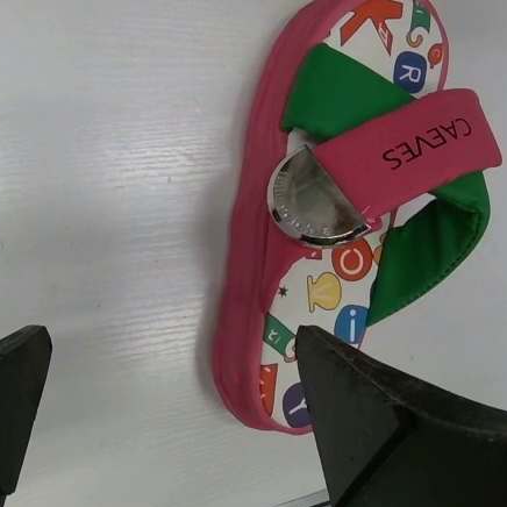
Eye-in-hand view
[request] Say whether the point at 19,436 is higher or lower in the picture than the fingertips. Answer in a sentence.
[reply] In the picture, the point at 19,436 appears lower than the fingertips.
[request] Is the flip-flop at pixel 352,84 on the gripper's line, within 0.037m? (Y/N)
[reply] N
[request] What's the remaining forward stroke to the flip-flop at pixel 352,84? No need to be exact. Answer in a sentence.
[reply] For the fingertips to be even with the flip-flop at pixel 352,84, the arm must advance 0.13m.
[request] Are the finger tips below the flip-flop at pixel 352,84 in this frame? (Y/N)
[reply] Y.
